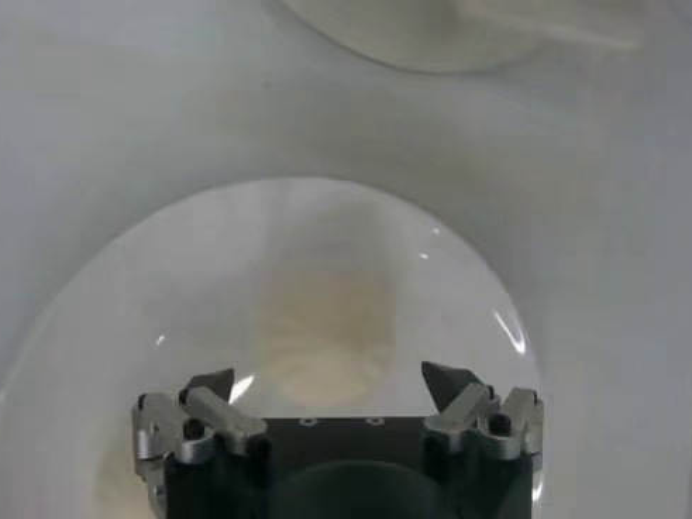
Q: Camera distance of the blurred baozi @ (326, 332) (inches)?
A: 10.7 inches
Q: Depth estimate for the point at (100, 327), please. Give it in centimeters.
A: 22.4 centimeters
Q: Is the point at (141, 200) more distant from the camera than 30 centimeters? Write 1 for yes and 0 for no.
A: 0
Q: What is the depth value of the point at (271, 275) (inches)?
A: 10.2 inches
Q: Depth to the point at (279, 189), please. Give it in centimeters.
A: 24.6 centimeters
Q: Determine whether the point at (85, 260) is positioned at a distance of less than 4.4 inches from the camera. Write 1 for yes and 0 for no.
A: 0
